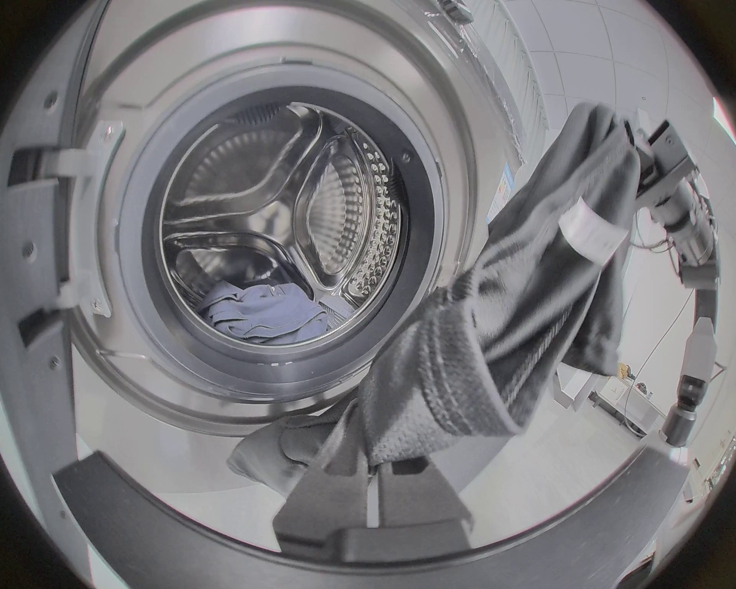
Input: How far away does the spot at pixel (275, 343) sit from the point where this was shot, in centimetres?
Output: It's roughly 29.2 centimetres from the lens.
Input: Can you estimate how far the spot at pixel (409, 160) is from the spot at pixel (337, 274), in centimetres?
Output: 39.9 centimetres or so.
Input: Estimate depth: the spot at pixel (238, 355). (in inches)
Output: It's about 8.5 inches away.
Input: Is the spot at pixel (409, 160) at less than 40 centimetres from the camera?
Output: Yes
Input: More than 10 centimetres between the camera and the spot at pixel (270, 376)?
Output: Yes
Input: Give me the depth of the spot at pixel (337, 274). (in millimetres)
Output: 550 millimetres.
